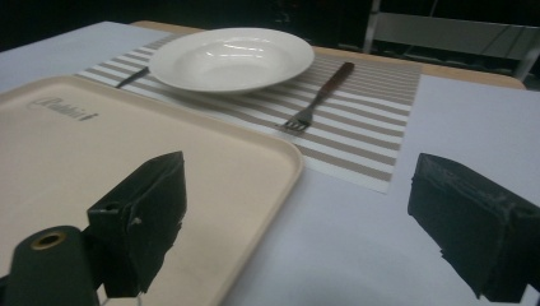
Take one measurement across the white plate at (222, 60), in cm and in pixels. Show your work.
Actual span ~ 20.6 cm
Edges: (150, 60), (312, 60)
Span in the image = 312 - 150 = 162 px
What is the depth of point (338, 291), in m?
0.163
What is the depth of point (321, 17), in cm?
176.3
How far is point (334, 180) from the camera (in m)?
0.232
